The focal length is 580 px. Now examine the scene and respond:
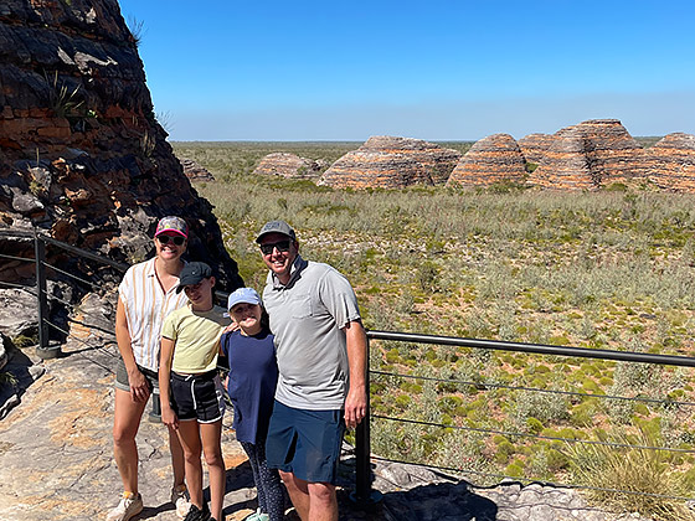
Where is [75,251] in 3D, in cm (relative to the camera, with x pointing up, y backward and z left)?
(8, -482, 222)

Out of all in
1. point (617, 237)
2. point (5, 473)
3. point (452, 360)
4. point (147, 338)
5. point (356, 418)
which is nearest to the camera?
point (356, 418)

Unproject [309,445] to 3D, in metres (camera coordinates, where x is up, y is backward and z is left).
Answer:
(-0.85, -2.68, 0.17)

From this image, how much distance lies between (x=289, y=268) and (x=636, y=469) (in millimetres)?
2662

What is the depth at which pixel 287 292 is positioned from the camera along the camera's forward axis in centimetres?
275

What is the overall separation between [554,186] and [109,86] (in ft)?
103

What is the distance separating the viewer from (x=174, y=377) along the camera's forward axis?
3.06 m

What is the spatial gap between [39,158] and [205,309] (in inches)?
197

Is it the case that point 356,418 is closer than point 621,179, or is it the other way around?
point 356,418

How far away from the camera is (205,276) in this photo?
296 centimetres

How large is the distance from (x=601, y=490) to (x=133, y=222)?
618cm

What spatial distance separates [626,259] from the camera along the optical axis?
654 inches

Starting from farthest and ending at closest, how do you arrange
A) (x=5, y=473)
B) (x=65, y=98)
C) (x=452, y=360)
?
(x=452, y=360), (x=65, y=98), (x=5, y=473)

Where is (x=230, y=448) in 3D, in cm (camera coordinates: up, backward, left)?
(-136, -425, 85)

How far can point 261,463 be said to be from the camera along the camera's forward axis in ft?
9.82

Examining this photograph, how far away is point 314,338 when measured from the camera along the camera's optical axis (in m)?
2.68

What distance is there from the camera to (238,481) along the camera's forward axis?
3.82 m

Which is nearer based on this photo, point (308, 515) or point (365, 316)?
point (308, 515)

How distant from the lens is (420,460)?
5713mm

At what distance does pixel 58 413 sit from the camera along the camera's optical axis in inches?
184

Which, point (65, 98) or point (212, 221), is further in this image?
point (212, 221)

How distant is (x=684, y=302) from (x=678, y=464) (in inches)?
285

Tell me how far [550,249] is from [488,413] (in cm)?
1232
